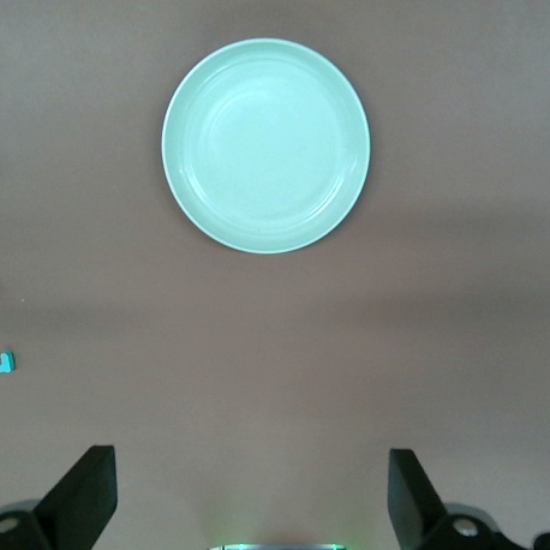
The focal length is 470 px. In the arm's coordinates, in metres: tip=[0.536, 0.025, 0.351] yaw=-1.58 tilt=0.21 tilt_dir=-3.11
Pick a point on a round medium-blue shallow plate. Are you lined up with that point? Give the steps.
Round medium-blue shallow plate: at (267, 135)
Going straight down, the gripper lands at: (270, 242)
Offset right in the image ~ -0.001 m
Offset up in the image ~ 0.106 m
Image right, in the arm's axes = (cos(yaw), sin(yaw)) = (cos(-1.58), sin(-1.58)) = (-0.009, -1.000)
Image up, in the arm's axes = (-sin(yaw), cos(yaw)) = (1.000, -0.009)
Move = offset right * image right + offset up * image up = -0.001 * (-0.009, -1.000) + 0.106 * (1.000, -0.009) = (0.106, 0.000) m
New position = tip + move = (0.536, 0.025) + (0.106, 0.000) = (0.642, 0.025) m
Distance to move = sqrt(0.106**2 + 0.000**2) = 0.106 m
Lined up (within 0.02 m)? 0.106 >= 0.02, so no
